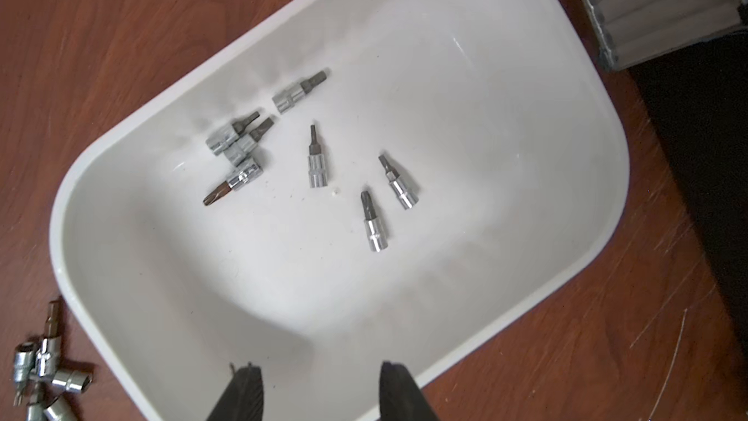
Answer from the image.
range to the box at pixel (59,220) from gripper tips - 137 millimeters
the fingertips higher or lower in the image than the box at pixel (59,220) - lower
